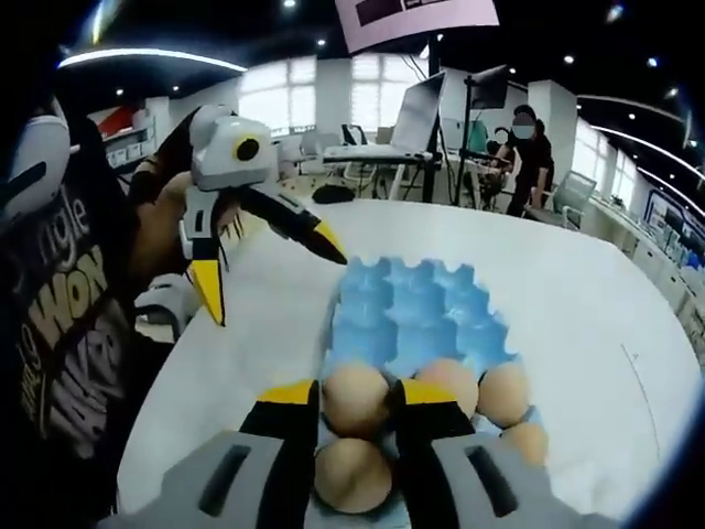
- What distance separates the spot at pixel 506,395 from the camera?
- 10.2 centimetres.
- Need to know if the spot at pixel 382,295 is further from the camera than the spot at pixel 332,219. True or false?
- False.
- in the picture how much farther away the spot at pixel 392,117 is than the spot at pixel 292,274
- 300.2 centimetres.
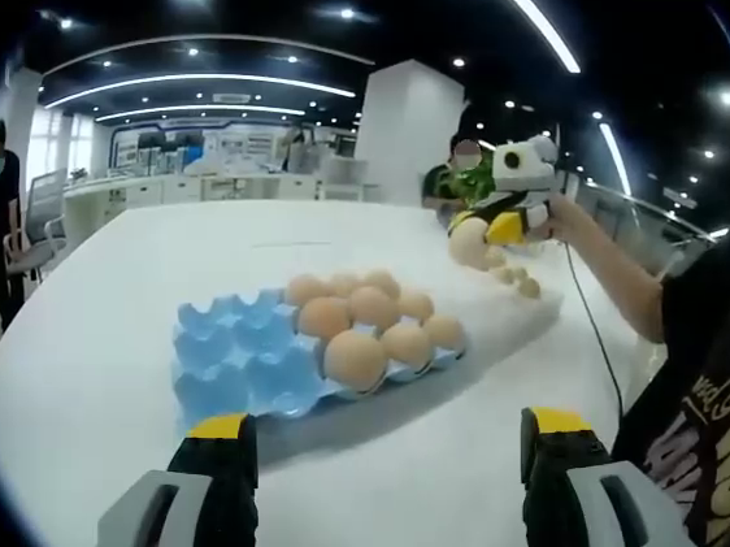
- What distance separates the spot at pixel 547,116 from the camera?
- 296.2 centimetres.
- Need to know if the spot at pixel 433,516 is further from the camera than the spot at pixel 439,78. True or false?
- False.
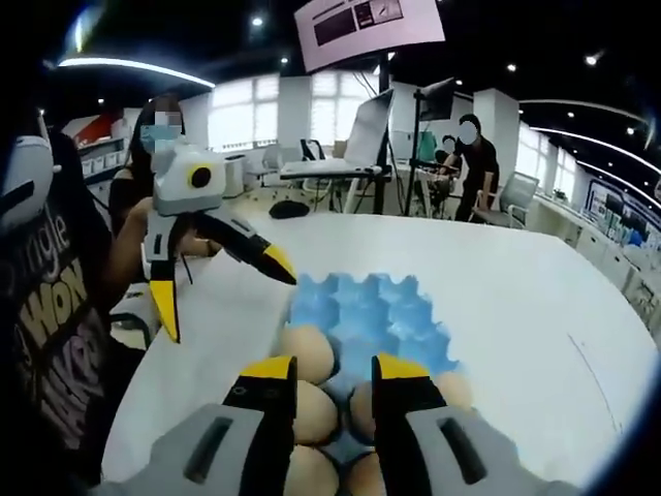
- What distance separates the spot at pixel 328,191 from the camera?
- 218.1 centimetres.
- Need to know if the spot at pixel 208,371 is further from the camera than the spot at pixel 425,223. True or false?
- False.
